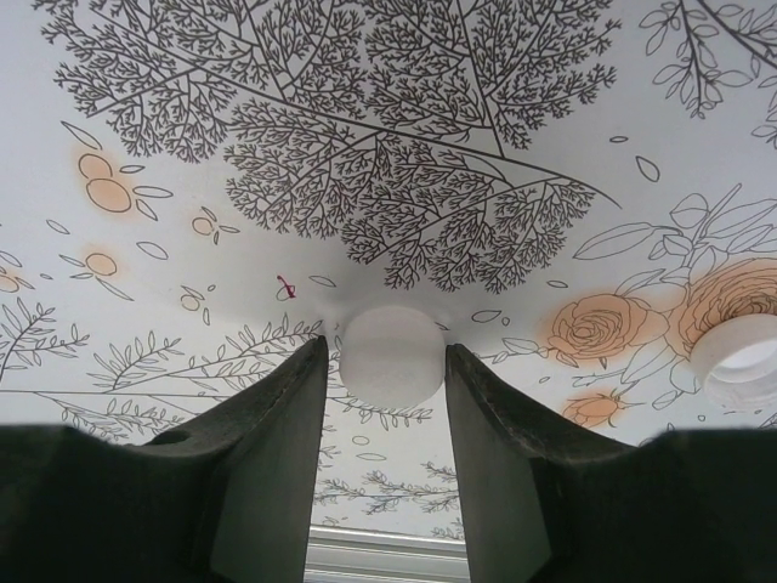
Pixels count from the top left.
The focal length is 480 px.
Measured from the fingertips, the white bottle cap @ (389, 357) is 0.013 meters away.
